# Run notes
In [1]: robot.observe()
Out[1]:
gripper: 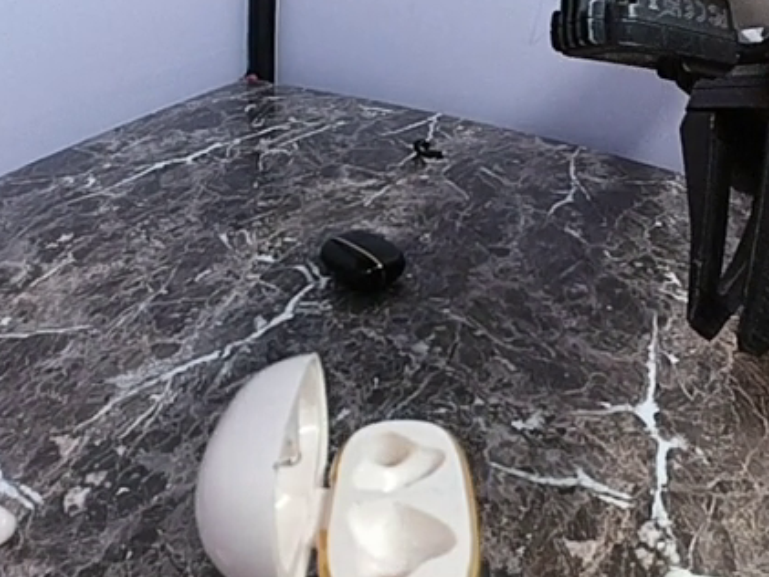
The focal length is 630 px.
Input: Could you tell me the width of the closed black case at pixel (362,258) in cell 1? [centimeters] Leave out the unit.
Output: 5
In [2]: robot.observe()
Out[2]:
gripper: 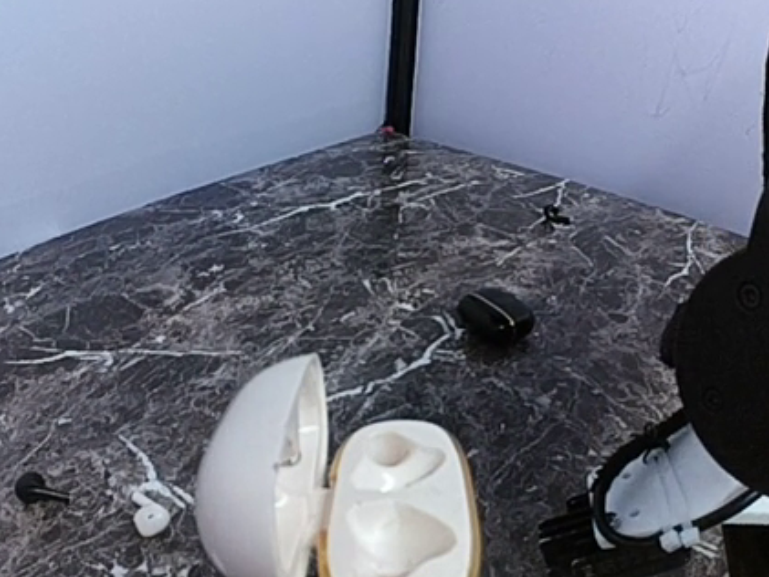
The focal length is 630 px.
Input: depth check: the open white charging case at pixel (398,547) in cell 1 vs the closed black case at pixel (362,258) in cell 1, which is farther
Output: closed black case
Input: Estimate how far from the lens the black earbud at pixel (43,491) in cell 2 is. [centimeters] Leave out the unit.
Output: 27
